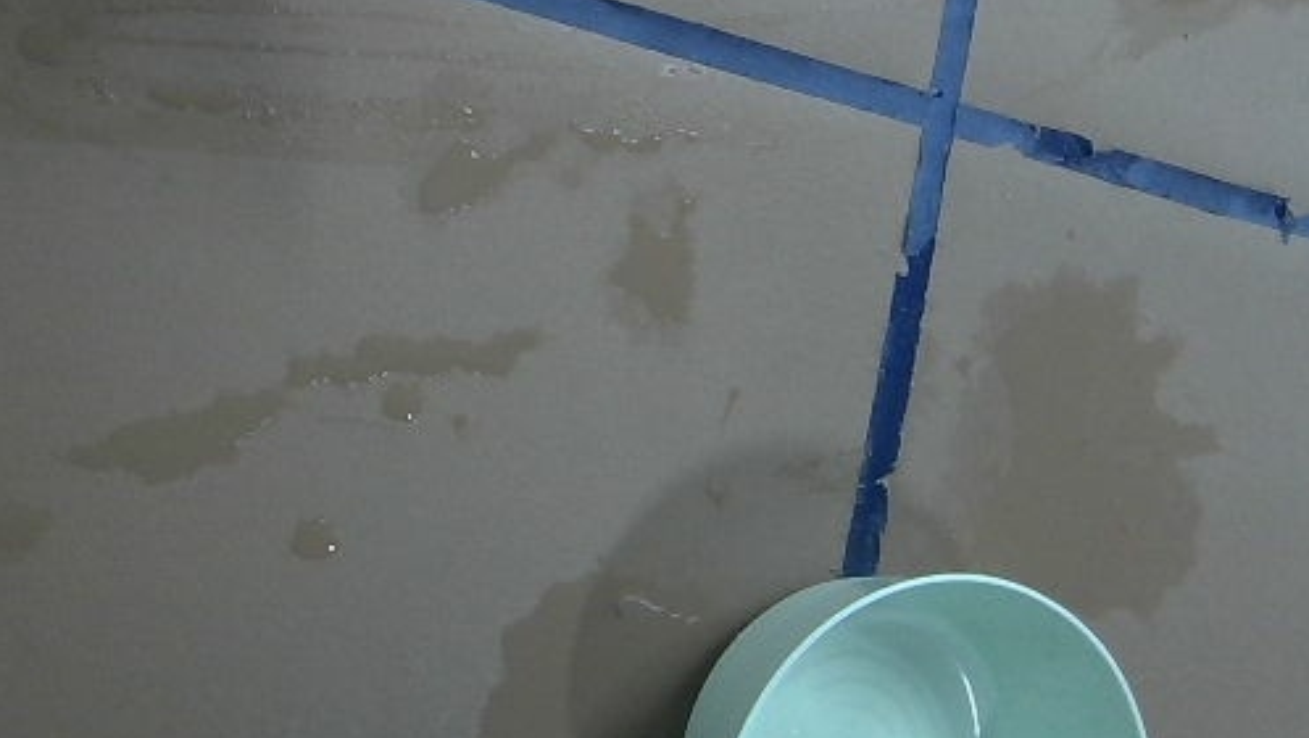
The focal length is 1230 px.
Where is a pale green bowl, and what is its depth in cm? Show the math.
Position in the image: (936, 705)
Opposite edges: (696, 705), (1133, 705)
Apparent size = 1133 - 696 = 437 px
Physical size ~ 10.6 cm
Depth = focal length * physical size / apparent size = 1230 * 10.6 / 437 = 29.8 cm
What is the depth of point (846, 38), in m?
0.332
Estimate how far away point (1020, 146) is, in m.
0.346
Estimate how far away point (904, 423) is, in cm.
33.2
